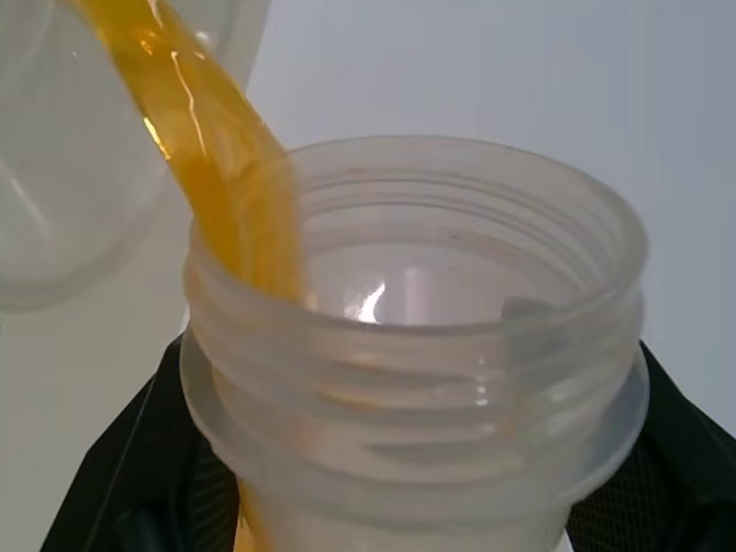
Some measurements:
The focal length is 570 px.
What is the depth value of pixel (555, 532)?
[A] 7.7 cm [B] 18.6 cm [C] 11.9 cm
[A] 7.7 cm
Estimate the distance from the camera to pixel (200, 397).
[A] 6.9 cm [B] 12.6 cm
[A] 6.9 cm
What's the range from the camera to pixel (180, 472)?
[A] 6.1 cm [B] 11.2 cm
[A] 6.1 cm
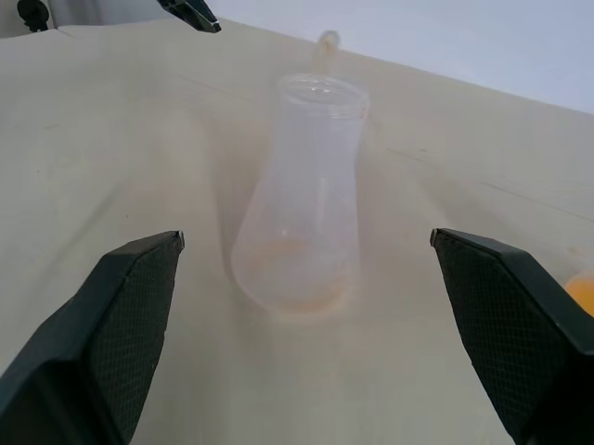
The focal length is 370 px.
What is the depth value of pixel (165, 253)?
[A] 1.8 cm [B] 3.1 cm [C] 8.7 cm [D] 5.2 cm
[C] 8.7 cm
Estimate the distance from the camera to pixel (143, 387).
[A] 7.3 cm [B] 12.3 cm
[A] 7.3 cm
What's the range from the camera to pixel (101, 180)?
[A] 31.1 cm [B] 132.4 cm [C] 273.3 cm [D] 64.2 cm
[A] 31.1 cm
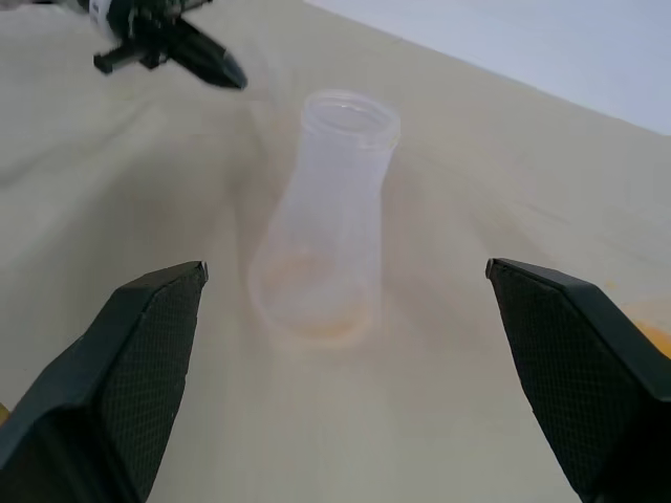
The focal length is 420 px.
What is the depth value of pixel (289, 324)?
[A] 25.1 cm [B] 13.7 cm [C] 7.4 cm
[A] 25.1 cm
Estimate the distance from the camera to pixel (267, 314).
[A] 41.2 cm [B] 25.4 cm
[B] 25.4 cm
What's the range from the camera to pixel (464, 223)?
[A] 16.3 cm [B] 167.8 cm [C] 35.5 cm [D] 77.2 cm
[C] 35.5 cm
